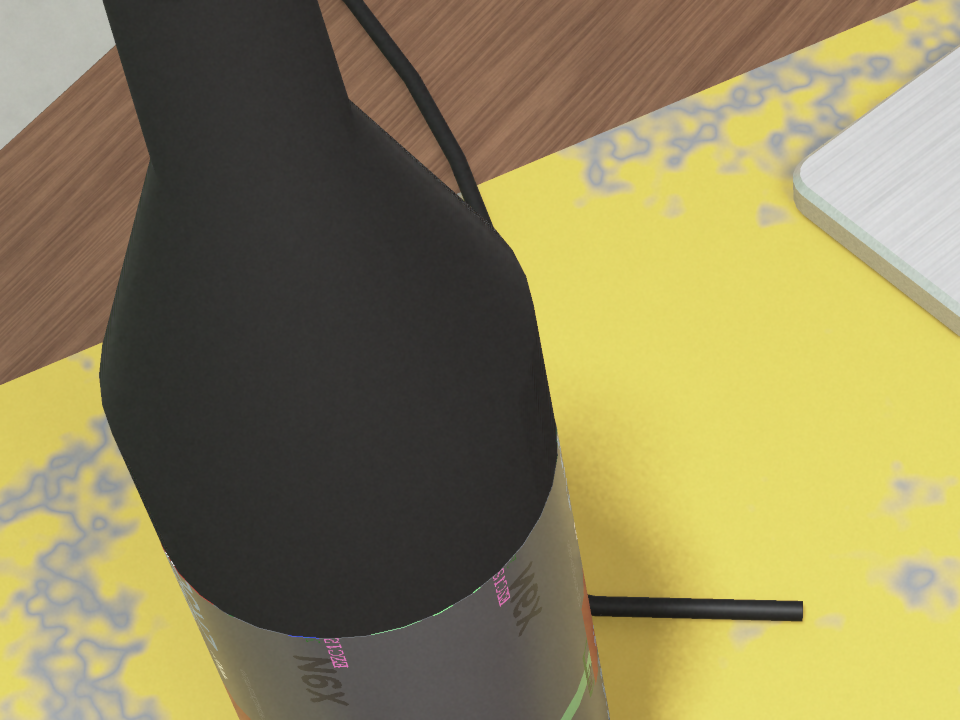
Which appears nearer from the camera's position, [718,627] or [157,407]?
[157,407]

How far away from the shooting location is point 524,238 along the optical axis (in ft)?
2.144

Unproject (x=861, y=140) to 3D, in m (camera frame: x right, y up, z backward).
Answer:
(0.105, 0.060, -0.643)

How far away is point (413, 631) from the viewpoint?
1.345ft

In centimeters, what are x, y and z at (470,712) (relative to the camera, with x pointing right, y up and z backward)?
(-0.2, -6.6, -43.8)

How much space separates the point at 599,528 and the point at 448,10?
0.195 m

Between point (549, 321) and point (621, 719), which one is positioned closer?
point (621, 719)

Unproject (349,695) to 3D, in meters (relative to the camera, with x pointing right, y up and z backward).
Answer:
(-0.024, -0.061, -0.424)

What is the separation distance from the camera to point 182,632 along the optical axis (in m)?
0.591

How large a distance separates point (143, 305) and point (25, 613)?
9.70 inches

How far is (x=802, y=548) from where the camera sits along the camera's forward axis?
1.908ft

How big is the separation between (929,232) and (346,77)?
0.607ft

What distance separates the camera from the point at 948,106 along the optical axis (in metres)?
0.646

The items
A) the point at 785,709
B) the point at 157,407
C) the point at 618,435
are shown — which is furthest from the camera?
the point at 618,435

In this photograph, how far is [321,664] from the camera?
0.416 metres

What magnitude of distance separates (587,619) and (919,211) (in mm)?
204

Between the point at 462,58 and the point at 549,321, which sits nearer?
the point at 549,321

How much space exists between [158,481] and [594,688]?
13.3 cm

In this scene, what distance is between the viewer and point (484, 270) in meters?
0.387

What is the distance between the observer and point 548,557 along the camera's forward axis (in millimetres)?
428

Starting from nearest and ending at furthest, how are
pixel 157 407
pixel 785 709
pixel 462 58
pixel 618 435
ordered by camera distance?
1. pixel 157 407
2. pixel 785 709
3. pixel 618 435
4. pixel 462 58

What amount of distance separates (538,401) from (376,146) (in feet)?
0.201

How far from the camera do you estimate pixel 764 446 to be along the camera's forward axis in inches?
23.67
